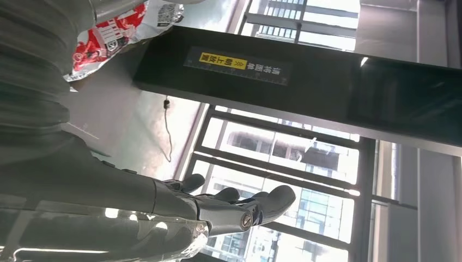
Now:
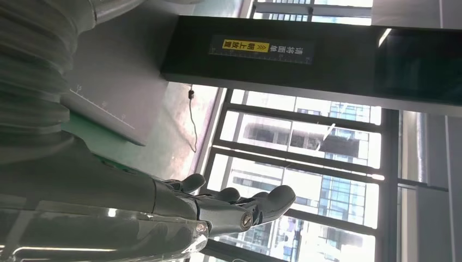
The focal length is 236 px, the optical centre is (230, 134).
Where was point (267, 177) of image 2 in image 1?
[248, 186]
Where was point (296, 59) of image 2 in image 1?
[273, 79]
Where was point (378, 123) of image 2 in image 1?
[357, 140]
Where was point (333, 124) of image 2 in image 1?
[314, 138]
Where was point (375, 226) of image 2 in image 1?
[348, 241]
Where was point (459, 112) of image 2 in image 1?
[425, 145]
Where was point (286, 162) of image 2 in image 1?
[266, 173]
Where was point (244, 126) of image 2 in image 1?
[228, 133]
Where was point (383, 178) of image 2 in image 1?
[359, 193]
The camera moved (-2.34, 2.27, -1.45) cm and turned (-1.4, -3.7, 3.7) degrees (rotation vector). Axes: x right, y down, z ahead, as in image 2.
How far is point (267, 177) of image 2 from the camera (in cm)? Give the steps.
Same point in image 1: (248, 186)
Lens distortion: small
With the camera's turn undone = (248, 186) rotated by (1.4, 3.7, -3.7) degrees = (266, 179)
Parallax in y = 179 − 177 = 2 px, too small to triangulate
Estimated depth ≈ 292.9 cm
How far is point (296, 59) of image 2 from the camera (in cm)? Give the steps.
Same point in image 1: (273, 79)
Lens distortion: small
With the camera's turn undone = (273, 79) rotated by (1.4, 3.7, -3.7) degrees = (285, 69)
Parallax in x = 285 − 296 = -11 px
Pixels from centre = 285 − 230 = 55 px
Depth = (focal length × move right − pixels from centre × move ahead) ÷ parallax = (236 × (-2.34) − 55 × (-1.45)) ÷ (-11) = (-552.24 − (-79.75)) ÷ (-11) = -472.49 ÷ (-11) = 43.0 cm
